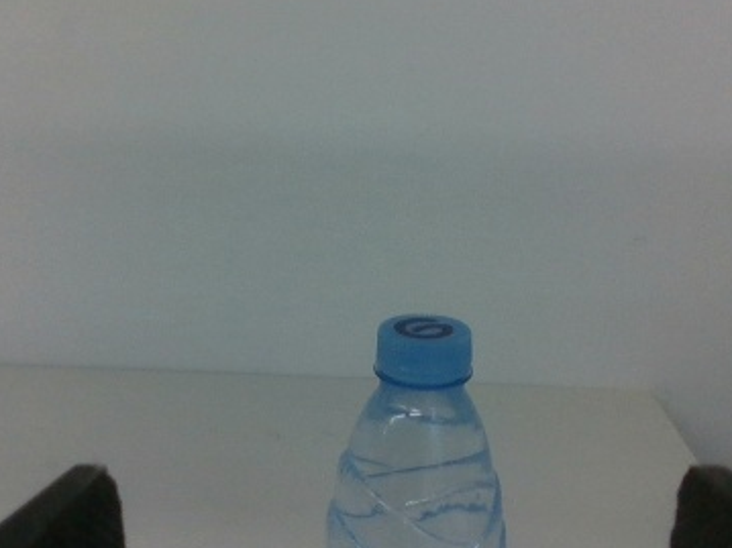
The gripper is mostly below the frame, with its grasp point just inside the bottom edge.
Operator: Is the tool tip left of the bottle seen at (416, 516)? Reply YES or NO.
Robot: YES
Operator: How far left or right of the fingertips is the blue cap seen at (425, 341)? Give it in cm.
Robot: Something like 1.7 cm to the right.
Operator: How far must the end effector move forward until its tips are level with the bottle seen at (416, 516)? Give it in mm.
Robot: Close to 154 mm.
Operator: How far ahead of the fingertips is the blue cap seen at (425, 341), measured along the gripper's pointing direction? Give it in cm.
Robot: Approx. 17.3 cm.
